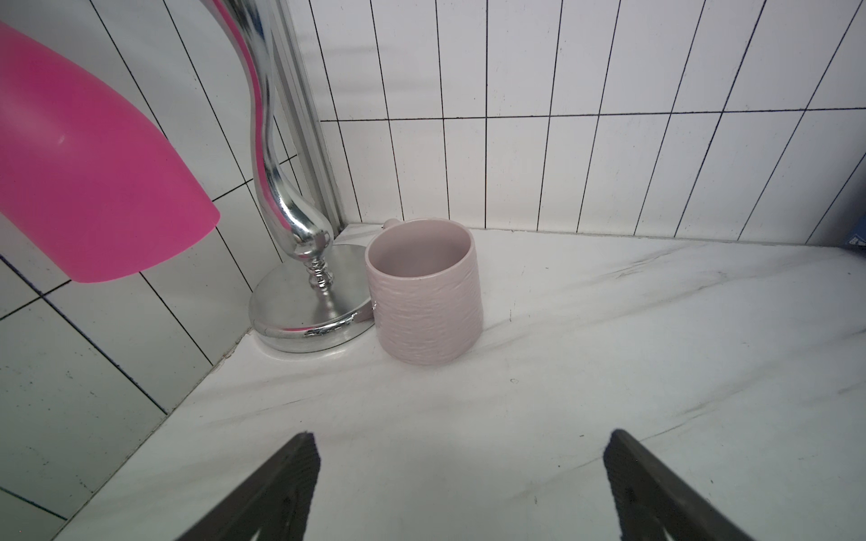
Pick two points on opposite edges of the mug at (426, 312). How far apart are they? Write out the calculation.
Real size: about 11.8 cm
Endpoints: (416, 219), (433, 363)
Apparent size = sqrt((433 - 416)^2 + (363 - 219)^2) = 145 px
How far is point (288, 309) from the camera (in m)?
0.279
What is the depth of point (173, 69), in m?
0.278
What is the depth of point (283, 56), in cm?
38.7
